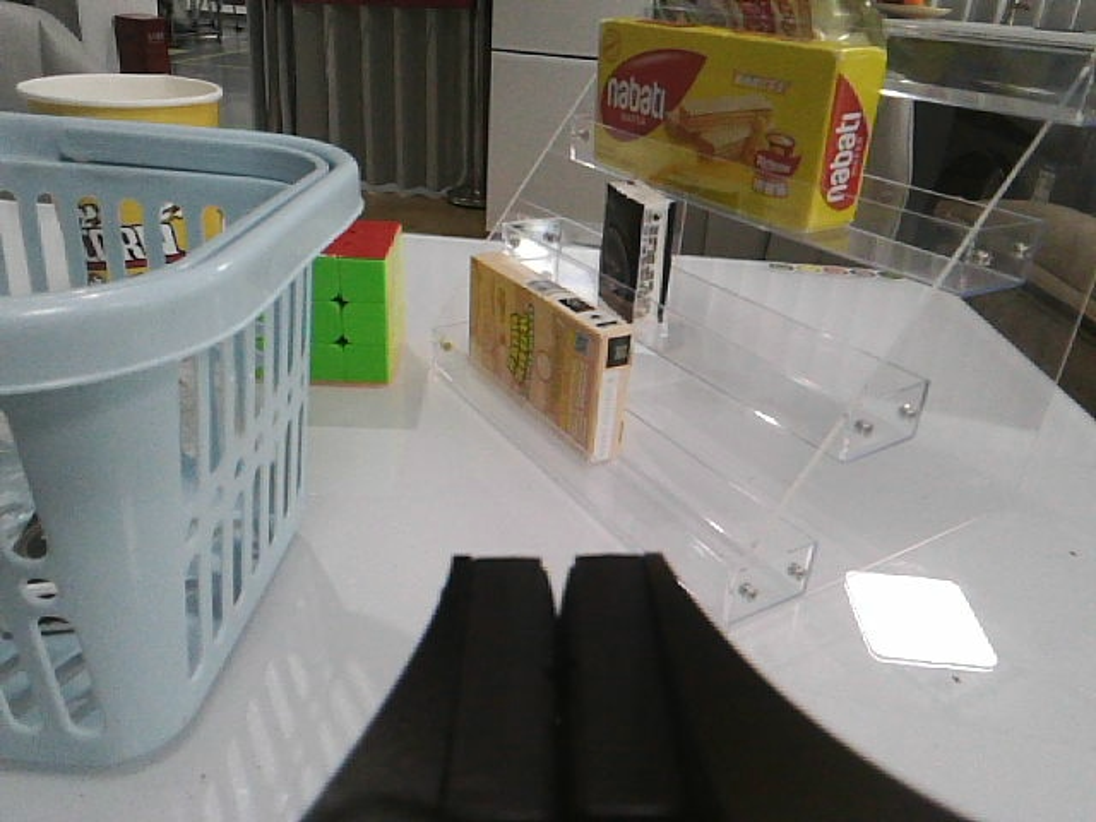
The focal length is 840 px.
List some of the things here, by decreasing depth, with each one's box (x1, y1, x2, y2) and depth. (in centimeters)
- yellow cup: [17, 74, 223, 283], 55.9 cm
- green puzzle cube: [312, 219, 406, 384], 54.8 cm
- black and white box: [599, 182, 678, 324], 47.4 cm
- yellow nabati box: [594, 19, 885, 231], 44.5 cm
- light blue plastic basket: [0, 115, 361, 765], 23.2 cm

